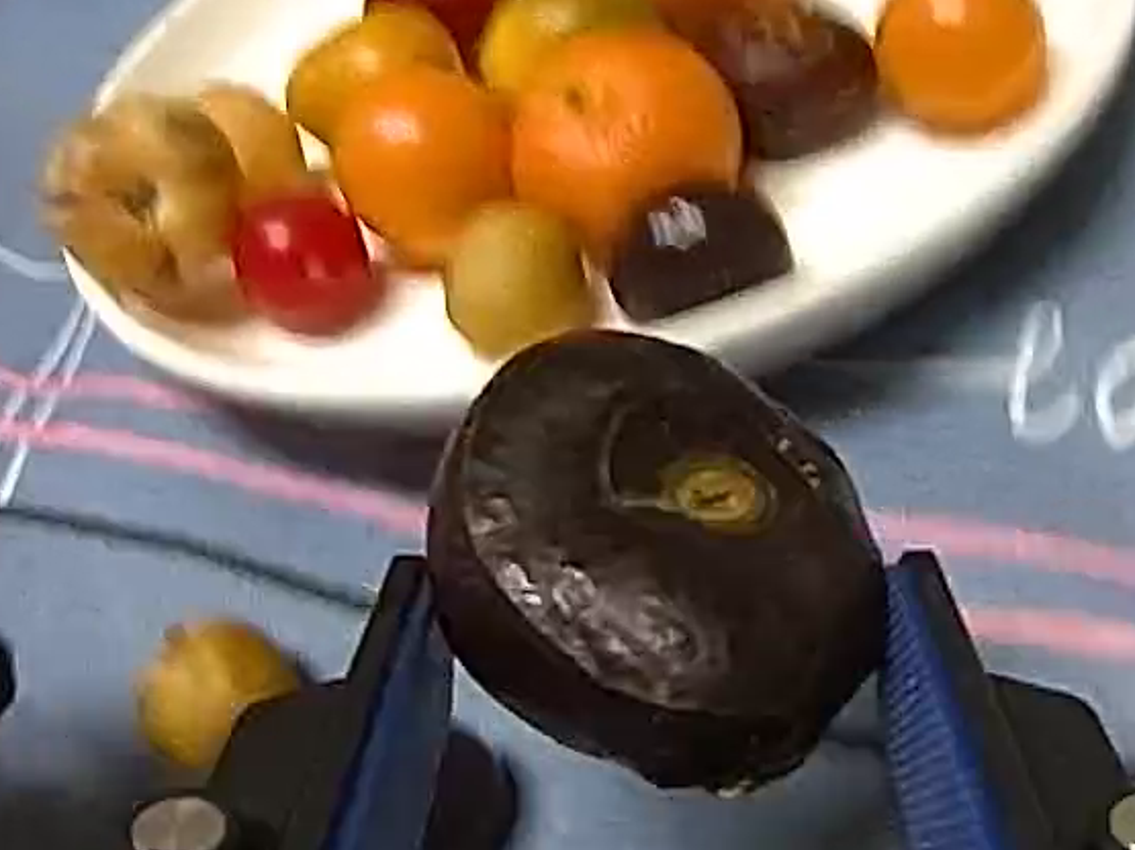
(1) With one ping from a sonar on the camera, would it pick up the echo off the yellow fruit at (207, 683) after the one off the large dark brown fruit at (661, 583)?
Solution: yes
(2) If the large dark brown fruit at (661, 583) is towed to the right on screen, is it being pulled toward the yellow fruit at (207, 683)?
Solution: no
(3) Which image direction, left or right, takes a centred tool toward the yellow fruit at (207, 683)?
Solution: left
